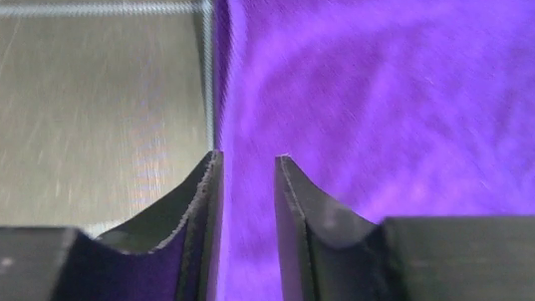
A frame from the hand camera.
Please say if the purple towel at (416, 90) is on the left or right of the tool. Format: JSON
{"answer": "right"}
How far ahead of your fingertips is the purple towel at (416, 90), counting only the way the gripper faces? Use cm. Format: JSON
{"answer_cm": 7.7}
